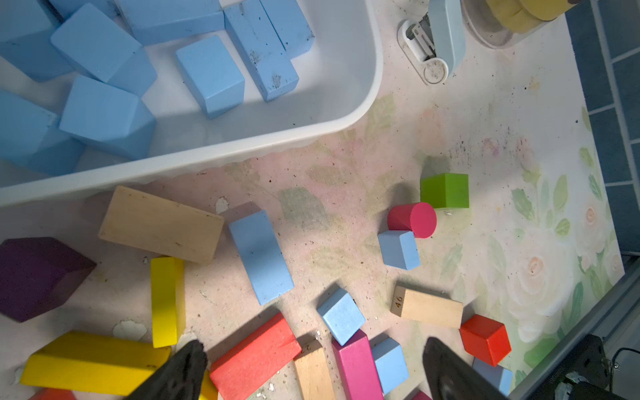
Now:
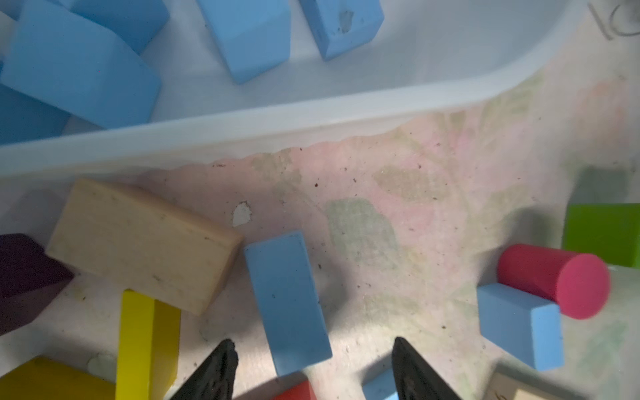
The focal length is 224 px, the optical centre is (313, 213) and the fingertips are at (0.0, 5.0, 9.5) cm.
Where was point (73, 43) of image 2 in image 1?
[110, 103]
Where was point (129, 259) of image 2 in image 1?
[157, 234]
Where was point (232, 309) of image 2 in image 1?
[222, 272]
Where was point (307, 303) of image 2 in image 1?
[275, 254]
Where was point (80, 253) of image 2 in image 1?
[123, 233]
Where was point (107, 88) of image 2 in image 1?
[131, 128]
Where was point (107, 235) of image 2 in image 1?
[141, 220]
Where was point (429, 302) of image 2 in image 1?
[351, 248]
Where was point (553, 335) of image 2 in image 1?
[412, 248]
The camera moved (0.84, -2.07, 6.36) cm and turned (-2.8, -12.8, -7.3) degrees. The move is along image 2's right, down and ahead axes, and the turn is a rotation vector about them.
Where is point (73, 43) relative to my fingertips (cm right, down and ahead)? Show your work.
Match in image 1: (110, 103)
Lens distortion: small
Without the rotation = (110, 103) rotated by (2.8, 12.8, 7.3) degrees = (196, 87)
Shift in x = 196 - 73 = 123 px
Pixels from centre = 196 - 313 = -117 px
Depth = (focal length · move right - pixels from centre · move ahead) / shift = (224 · 0.84 - (-117) · 6.36) / 123 = (188.16 - (-744.12)) / 123 = 932.28 / 123 = 7.6 cm
Right of the camera ≈ -8.1 cm
Down from the camera ≈ -5.4 cm
Offset = (right, down, depth) - fingertips = (-8.1, -5.4, 7.6) - (0.0, 5.0, 9.5) = (-8.1, -10.4, -1.9) cm
If I closed now, would that point be between the fingertips? no
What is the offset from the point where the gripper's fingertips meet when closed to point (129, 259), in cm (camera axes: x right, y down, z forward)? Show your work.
Match in image 1: (157, 234)
Lens distortion: small
Without the rotation = (157, 234) rotated by (2.8, 12.8, 7.3) degrees = (222, 207)
Shift in x = 222 - 129 = 93 px
Pixels from centre = 222 - 313 = -91 px
Depth = (focal length · move right - pixels from centre · move ahead) / shift = (224 · 0.84 - (-91) · 6.36) / 93 = (188.16 - (-578.76)) / 93 = 766.92 / 93 = 8.2 cm
Right of the camera = (x - centre x) · depth / focal length = (129 - 313) · 8.2 / 224 = -6.7 cm
Down from the camera = (y - centre y) · depth / focal length = (259 - 213) · 8.2 / 224 = 1.7 cm
Offset = (right, down, depth) - fingertips = (-6.7, 1.7, 8.2) - (0.0, 5.0, 9.5) = (-6.7, -3.3, -1.3) cm
If I closed now, would that point be between the fingertips? no
